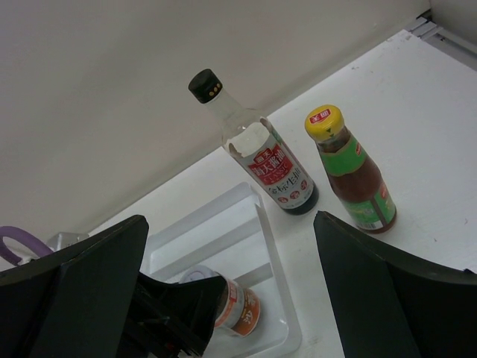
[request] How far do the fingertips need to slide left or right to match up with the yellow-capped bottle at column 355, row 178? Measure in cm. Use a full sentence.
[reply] To be in line with the yellow-capped bottle at column 355, row 178, the fingertips should slide 11.9 cm to the right.
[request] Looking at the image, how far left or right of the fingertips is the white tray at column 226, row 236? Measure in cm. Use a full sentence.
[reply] Taken left-right from the claw, the white tray is located 1.6 cm to the left.
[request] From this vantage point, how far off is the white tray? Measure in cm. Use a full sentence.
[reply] Along the camera's viewing axis, the white tray is 47.3 cm out.
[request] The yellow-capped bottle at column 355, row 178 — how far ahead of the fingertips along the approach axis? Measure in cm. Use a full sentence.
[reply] The fingertips would come level with the yellow-capped bottle at column 355, row 178 after a forward move of 10.5 cm.
